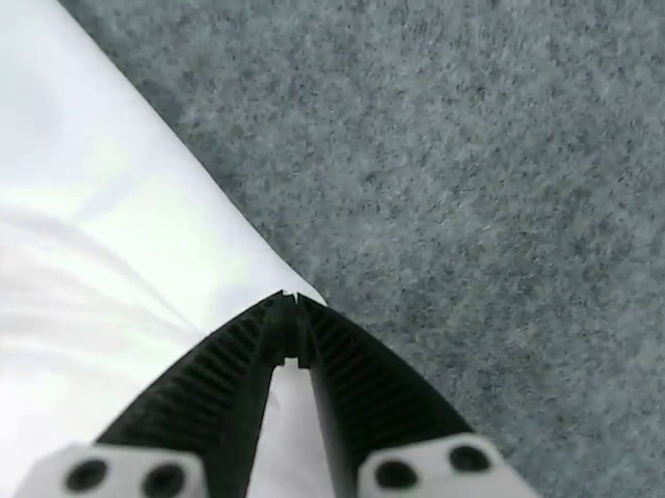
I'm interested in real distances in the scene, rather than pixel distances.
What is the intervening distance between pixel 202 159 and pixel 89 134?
29mm

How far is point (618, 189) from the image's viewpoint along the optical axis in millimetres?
163

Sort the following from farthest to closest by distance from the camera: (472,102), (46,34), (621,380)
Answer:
(621,380)
(472,102)
(46,34)

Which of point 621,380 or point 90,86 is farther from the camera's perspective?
point 621,380

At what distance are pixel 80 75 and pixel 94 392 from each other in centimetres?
8.5

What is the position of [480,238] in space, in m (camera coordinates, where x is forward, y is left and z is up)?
(0.156, -0.051, 0.001)

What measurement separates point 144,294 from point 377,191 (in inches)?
2.90

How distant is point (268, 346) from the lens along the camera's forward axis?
113mm

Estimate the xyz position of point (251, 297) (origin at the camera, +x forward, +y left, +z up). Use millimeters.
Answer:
(135, 21, -16)

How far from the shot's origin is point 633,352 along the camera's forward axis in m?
0.177

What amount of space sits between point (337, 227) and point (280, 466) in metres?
0.079

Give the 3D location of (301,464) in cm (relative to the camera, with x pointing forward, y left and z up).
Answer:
(15.3, 0.8, -7.2)

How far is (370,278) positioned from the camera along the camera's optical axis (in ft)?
0.494

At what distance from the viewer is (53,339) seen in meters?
0.128

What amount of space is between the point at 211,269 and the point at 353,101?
0.064 m

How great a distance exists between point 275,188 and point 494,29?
8.2cm

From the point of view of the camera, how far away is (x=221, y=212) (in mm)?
130

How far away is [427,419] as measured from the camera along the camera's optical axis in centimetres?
8.6

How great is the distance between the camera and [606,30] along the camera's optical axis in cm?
15.2

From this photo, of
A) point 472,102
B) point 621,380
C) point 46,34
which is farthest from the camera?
point 621,380

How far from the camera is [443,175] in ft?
0.490

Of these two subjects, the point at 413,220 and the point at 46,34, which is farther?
the point at 413,220
